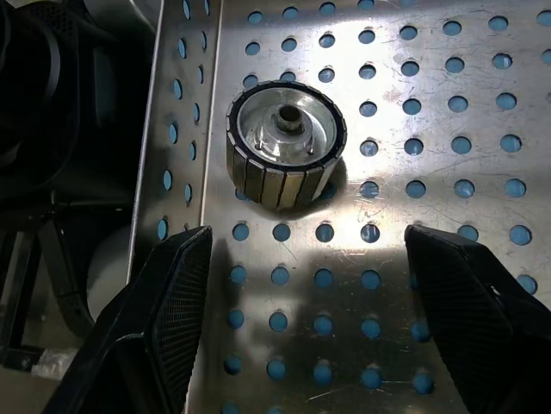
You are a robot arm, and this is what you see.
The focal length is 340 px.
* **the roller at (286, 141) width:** 3.7cm.
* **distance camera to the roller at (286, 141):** 10.2cm.
